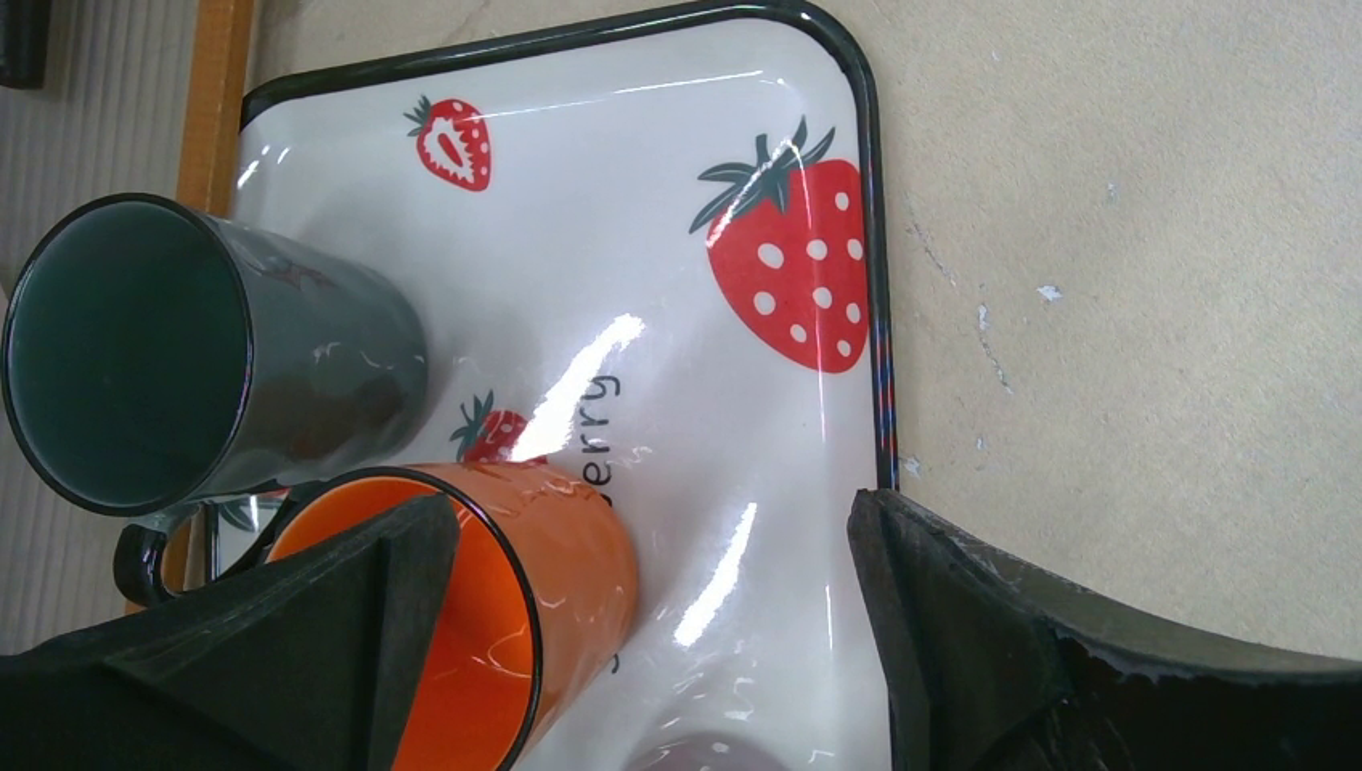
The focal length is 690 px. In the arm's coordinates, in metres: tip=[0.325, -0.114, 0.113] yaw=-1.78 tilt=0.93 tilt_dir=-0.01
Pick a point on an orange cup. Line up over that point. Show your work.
Orange cup: at (542, 598)
Where the gripper would land: (738, 485)
Offset right in the picture ≈ -0.032 m
Offset up in the picture ≈ -0.023 m
Picture right, in the arm's axes = (cos(yaw), sin(yaw)) = (cos(-1.78), sin(-1.78)) = (-0.208, -0.978)
Picture up, in the arm's axes = (-sin(yaw), cos(yaw)) = (0.978, -0.208)
Move = offset right × picture right + offset up × picture up = -0.032 × (-0.208, -0.978) + (-0.023) × (0.978, -0.208) = (-0.016, 0.036) m
Target = tip + move = (0.325, -0.114) + (-0.016, 0.036) = (0.309, -0.078) m
Distance to move = √((-0.016)² + 0.036²) = 0.039 m
Lined up already (within 0.02 m)? 0.039 ≥ 0.02, so no
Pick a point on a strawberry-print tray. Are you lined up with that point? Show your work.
Strawberry-print tray: at (598, 180)
Where the gripper would land: (738, 485)
Offset right in the picture ≈ -0.051 m
Offset up in the picture ≈ 0.111 m
Picture right, in the arm's axes = (cos(yaw), sin(yaw)) = (cos(-1.78), sin(-1.78)) = (-0.208, -0.978)
Picture up, in the arm's axes = (-sin(yaw), cos(yaw)) = (0.978, -0.208)
Move = offset right × picture right + offset up × picture up = -0.051 × (-0.208, -0.978) + 0.111 × (0.978, -0.208) = (0.119, 0.027) m
Target = tip + move = (0.325, -0.114) + (0.119, 0.027) = (0.444, -0.087) m
Distance to move = √(0.119² + 0.027²) = 0.122 m
Lined up (within 0.02 m)? 0.122 ≥ 0.02, so no
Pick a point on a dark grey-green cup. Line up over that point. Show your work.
Dark grey-green cup: at (214, 357)
Where the gripper would land: (738, 485)
Offset right in the picture ≈ -0.196 m
Offset up in the picture ≈ 0.046 m
Picture right, in the arm's axes = (cos(yaw), sin(yaw)) = (cos(-1.78), sin(-1.78)) = (-0.208, -0.978)
Picture up, in the arm's axes = (-sin(yaw), cos(yaw)) = (0.978, -0.208)
Move = offset right × picture right + offset up × picture up = -0.196 × (-0.208, -0.978) + 0.046 × (0.978, -0.208) = (0.086, 0.182) m
Target = tip + move = (0.325, -0.114) + (0.086, 0.182) = (0.411, 0.068) m
Distance to move = √(0.086² + 0.182²) = 0.201 m
Lined up already (within 0.02 m)? 0.201 ≥ 0.02, so no
